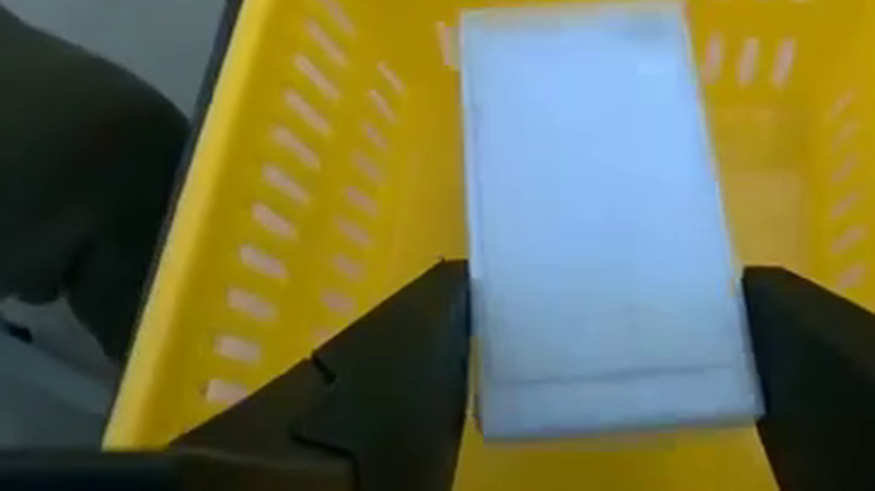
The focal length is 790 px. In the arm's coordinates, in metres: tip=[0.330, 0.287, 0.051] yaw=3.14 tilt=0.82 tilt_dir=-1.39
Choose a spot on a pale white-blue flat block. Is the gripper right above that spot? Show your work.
Pale white-blue flat block: at (595, 211)
Going straight down, the gripper lands at: (603, 293)
Gap right in the image: about 0.001 m
Gap up in the image: about 0.007 m
Image right, in the arm's axes = (cos(yaw), sin(yaw)) = (cos(3.14), sin(3.14)) = (-1.000, 0.002)
Image up, in the arm's axes = (-sin(yaw), cos(yaw)) = (-0.002, -1.000)
Move = gap right * image right + gap up * image up = 0.001 * (-1.000, 0.002) + 0.007 * (-0.002, -1.000) = (-0.001, -0.007) m
Target = tip + move = (0.330, 0.287) + (-0.001, -0.007) = (0.329, 0.280) m
Length of the move = sqrt((-0.001)^2 + (-0.007)^2) = 0.007 m
Lined up (within 0.02 m)? 0.007 < 0.02, so yes
